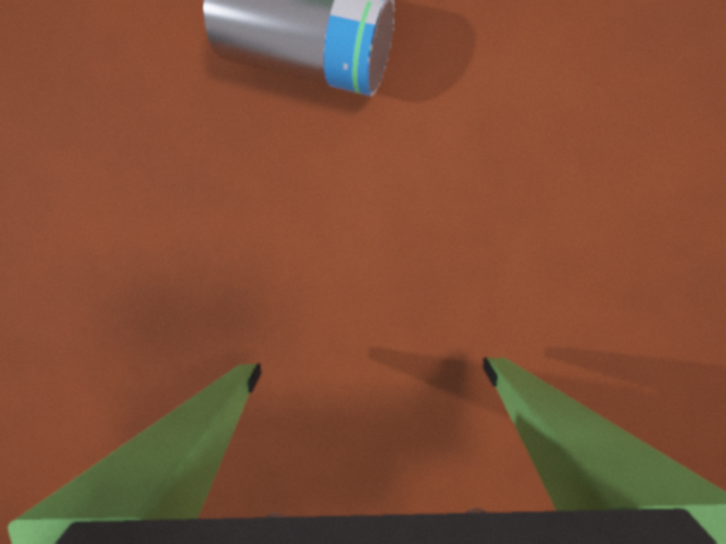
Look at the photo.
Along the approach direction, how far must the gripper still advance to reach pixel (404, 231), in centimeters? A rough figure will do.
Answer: 3 cm
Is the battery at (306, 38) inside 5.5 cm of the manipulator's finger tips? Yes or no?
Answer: no
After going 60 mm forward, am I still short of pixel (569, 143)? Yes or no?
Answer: no
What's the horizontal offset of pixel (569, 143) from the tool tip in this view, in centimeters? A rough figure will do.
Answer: right: 8 cm
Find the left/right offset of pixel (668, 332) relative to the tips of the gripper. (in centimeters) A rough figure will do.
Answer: right: 12 cm
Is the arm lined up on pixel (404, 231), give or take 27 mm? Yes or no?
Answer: no
